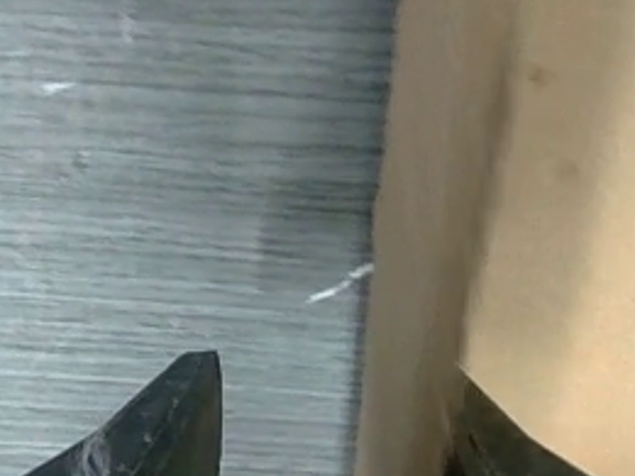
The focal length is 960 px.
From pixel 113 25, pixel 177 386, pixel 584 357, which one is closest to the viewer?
pixel 177 386

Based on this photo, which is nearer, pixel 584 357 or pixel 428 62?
pixel 428 62

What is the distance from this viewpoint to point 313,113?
0.155m

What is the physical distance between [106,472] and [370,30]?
0.083m

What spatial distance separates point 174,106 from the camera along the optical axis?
0.512ft

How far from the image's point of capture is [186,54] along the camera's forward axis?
15.3cm

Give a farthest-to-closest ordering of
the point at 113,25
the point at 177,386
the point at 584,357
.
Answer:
the point at 584,357
the point at 113,25
the point at 177,386

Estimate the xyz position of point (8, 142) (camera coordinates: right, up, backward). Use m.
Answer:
(-0.051, 0.016, -0.160)

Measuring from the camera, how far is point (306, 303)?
170 mm

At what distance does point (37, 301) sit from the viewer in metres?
0.172

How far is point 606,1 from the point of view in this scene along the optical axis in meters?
0.156

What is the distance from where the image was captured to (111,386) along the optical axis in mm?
178

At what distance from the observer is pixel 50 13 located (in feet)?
0.495

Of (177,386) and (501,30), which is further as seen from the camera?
(501,30)

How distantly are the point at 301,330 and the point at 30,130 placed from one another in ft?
0.190

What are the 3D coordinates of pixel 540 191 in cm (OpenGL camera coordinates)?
(4.0, 0.8, -16.9)

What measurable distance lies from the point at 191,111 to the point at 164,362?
0.048 m

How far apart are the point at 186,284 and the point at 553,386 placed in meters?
0.073

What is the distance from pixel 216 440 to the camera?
0.471 feet

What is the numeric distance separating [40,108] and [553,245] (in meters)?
0.092

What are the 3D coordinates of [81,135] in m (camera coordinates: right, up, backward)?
(-0.039, 0.017, -0.159)
